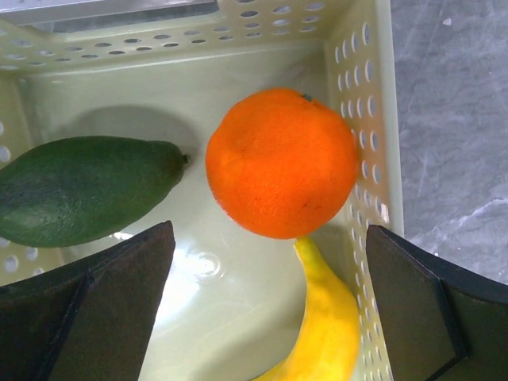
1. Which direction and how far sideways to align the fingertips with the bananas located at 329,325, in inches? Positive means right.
1.2
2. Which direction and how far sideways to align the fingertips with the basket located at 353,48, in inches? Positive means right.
1.5
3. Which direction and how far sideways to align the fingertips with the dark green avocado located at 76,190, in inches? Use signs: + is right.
-3.6
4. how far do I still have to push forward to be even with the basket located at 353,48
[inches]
3.0
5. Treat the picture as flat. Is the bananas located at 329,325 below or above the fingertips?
below
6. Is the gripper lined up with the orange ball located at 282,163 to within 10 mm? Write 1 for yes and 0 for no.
0
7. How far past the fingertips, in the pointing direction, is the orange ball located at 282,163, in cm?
2.0
